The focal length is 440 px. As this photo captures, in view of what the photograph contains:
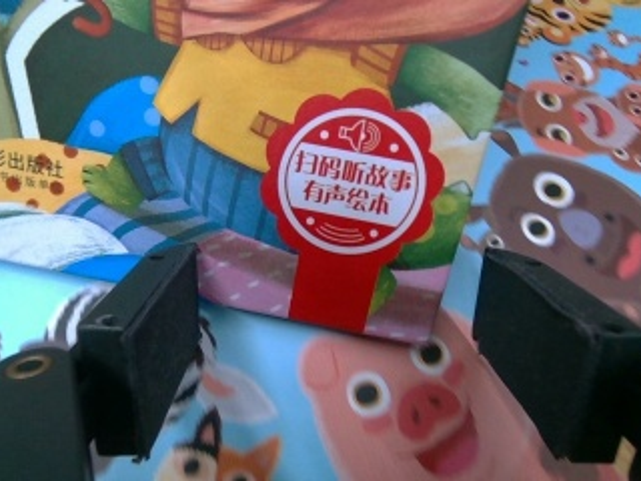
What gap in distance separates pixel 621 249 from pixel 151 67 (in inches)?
5.13

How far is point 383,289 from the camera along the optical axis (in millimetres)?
94

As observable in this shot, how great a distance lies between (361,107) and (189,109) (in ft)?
0.113

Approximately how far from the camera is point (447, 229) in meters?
0.093

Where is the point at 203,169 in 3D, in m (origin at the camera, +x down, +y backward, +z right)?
(-0.014, -0.085, -0.023)

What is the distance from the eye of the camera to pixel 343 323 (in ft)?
0.335

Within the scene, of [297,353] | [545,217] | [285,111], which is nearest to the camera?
[285,111]

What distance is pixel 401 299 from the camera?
0.324ft

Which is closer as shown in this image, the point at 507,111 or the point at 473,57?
the point at 473,57

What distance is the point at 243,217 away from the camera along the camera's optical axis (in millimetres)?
87

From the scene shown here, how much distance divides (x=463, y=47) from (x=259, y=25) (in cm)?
3.9

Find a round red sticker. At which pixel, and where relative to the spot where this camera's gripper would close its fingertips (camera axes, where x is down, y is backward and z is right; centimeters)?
(351,189), offset (-1.6, 2.9, 0.4)

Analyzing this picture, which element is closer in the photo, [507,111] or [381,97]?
[381,97]

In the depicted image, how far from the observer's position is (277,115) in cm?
8.1

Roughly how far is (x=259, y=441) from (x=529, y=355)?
0.187 feet

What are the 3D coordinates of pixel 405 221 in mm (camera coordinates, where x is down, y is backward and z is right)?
(-4, -93, 18)

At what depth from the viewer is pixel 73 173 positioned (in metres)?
0.097

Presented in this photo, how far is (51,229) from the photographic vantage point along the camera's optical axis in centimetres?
10.0
